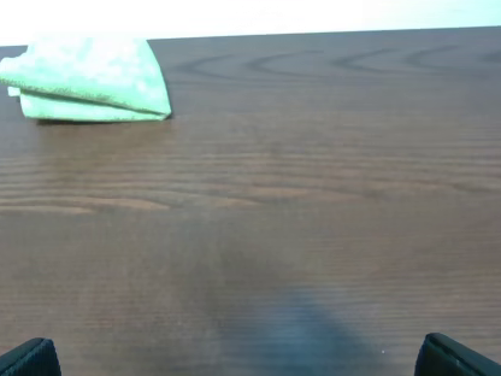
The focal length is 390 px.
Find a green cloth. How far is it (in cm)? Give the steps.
Position in the image: (81, 77)
Opposite edges: (83, 36), (83, 121)
Apparent size = 121 - 36 = 85 px
True size ~ 8.5 cm
Depth = focal length * true size / apparent size = 390 * 8.5 / 85 = 39.0 cm
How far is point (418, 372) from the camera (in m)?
0.084
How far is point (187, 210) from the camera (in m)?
0.319
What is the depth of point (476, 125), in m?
0.395
